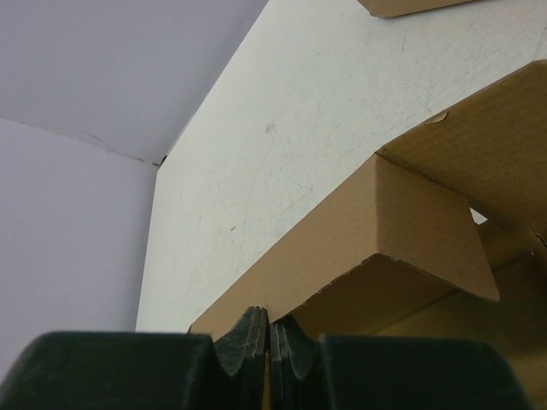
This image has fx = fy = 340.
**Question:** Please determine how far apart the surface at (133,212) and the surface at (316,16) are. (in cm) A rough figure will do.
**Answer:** 63

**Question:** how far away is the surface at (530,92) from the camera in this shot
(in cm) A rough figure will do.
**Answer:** 9

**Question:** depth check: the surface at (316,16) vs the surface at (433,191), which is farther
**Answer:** surface at (316,16)

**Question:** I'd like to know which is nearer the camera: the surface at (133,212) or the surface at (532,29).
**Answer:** surface at (532,29)

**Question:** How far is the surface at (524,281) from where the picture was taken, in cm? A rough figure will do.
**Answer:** 15

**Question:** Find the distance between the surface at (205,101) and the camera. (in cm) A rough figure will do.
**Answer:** 68

